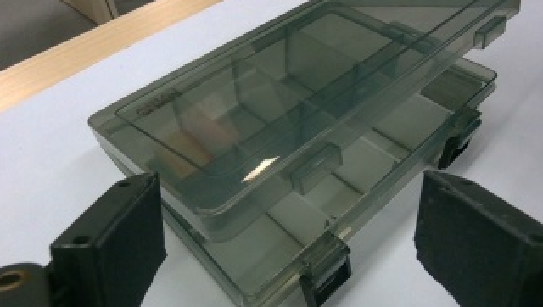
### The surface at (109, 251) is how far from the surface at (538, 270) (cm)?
8.0

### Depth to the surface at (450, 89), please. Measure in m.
0.217

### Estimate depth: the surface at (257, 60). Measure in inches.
9.8

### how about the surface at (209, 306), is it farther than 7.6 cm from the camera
Yes

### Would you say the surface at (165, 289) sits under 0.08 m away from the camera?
No

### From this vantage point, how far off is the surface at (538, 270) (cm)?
6.7

